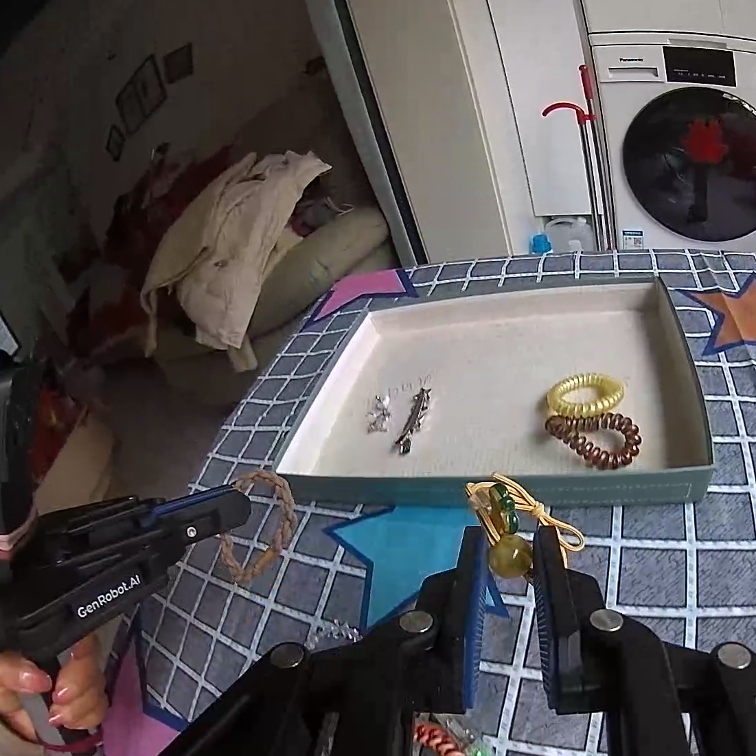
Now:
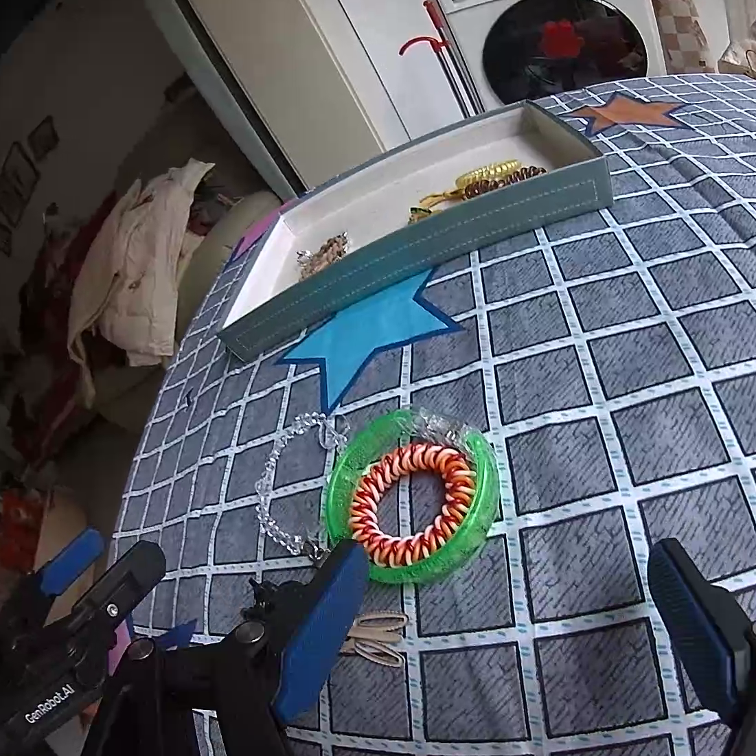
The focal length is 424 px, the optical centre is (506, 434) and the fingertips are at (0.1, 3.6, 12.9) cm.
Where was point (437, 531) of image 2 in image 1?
out of view
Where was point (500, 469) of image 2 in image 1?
out of view
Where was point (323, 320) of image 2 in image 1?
[380, 507]
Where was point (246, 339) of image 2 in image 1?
[302, 489]
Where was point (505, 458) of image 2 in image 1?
out of view
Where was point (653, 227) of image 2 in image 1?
[726, 557]
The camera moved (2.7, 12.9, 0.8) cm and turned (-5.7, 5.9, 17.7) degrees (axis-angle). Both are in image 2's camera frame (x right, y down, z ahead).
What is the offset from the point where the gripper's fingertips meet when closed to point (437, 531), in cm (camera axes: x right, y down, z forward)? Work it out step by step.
In image 1: out of view, so can't triangulate
Estimated depth ~ 14.7 cm
Right of the camera = (x - centre x) * depth / focal length = (437 - 506) * 14.7 / 424 = -2.4 cm
Down from the camera = (y - centre y) * depth / focal length = (531 - 434) * 14.7 / 424 = 3.4 cm
From the fingertips = (right, down, depth) - fingertips = (-2.4, 3.4, 14.7) - (0.1, 3.6, 12.9) = (-2.5, -0.2, 1.8) cm
Between the fingers? no
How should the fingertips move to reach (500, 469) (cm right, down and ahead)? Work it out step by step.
In image 1: out of view, so can't triangulate
Estimated depth ~ 16.4 cm
Right of the camera = (x - centre x) * depth / focal length = (500 - 506) * 16.4 / 424 = -0.2 cm
Down from the camera = (y - centre y) * depth / focal length = (469 - 434) * 16.4 / 424 = 1.4 cm
From the fingertips = (right, down, depth) - fingertips = (-0.2, 1.4, 16.4) - (0.1, 3.6, 12.9) = (-0.3, -2.2, 3.5) cm
Between the fingers? no
